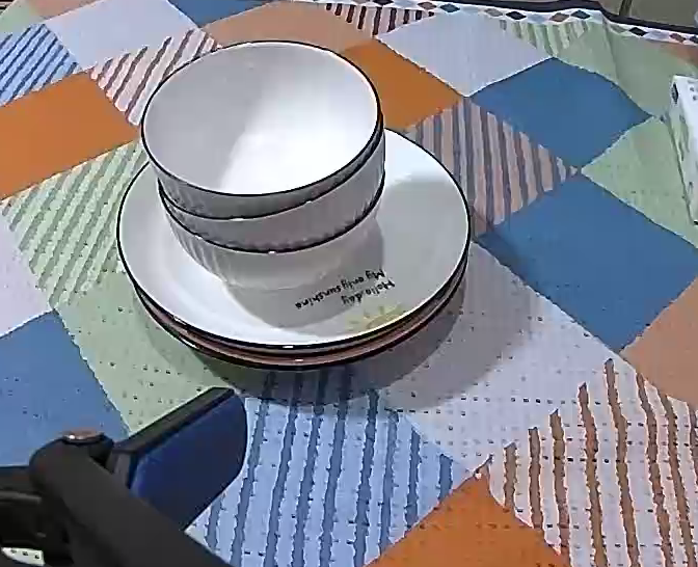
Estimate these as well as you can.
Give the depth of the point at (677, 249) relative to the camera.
about 479 millimetres
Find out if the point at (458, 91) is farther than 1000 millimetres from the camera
no
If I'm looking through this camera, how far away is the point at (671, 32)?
about 715 millimetres
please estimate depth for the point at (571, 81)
about 631 millimetres
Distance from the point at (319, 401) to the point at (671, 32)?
about 566 millimetres
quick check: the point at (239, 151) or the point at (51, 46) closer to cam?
the point at (239, 151)
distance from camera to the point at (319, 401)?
about 394 millimetres
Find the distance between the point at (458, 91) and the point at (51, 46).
about 374 millimetres
